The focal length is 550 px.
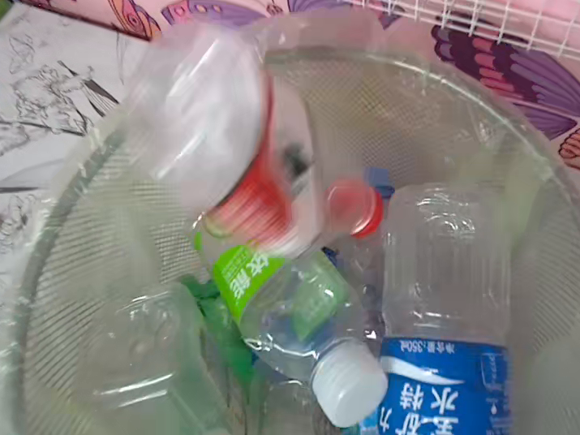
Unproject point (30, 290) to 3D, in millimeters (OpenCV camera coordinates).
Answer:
(-117, 30, 261)

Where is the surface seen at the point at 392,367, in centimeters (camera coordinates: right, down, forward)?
(4.9, 6.5, 26.3)

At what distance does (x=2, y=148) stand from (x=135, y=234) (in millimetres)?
425

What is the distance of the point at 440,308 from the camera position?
0.856 ft

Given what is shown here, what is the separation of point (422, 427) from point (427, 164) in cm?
13.8

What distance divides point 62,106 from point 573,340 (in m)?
0.613

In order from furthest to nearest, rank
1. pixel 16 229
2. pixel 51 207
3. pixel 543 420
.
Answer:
pixel 16 229, pixel 51 207, pixel 543 420

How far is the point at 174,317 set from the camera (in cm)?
28.4

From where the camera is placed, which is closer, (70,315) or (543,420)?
(543,420)

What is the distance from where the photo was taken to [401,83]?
0.289 meters

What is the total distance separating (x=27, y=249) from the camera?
0.265 meters

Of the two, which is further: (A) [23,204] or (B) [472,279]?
(A) [23,204]

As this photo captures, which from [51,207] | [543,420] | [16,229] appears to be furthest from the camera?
[16,229]

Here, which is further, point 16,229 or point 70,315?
point 16,229

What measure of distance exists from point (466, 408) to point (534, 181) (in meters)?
0.102

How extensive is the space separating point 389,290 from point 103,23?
24.56 inches

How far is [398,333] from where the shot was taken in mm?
269

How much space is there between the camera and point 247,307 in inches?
11.26

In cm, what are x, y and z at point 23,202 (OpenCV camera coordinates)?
(-29.1, -1.9, 62.2)

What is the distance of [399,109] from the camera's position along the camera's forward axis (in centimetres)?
30.5

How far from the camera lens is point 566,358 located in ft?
0.793

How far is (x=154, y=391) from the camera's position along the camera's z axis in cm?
26.2

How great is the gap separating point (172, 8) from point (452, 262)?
51.1 centimetres
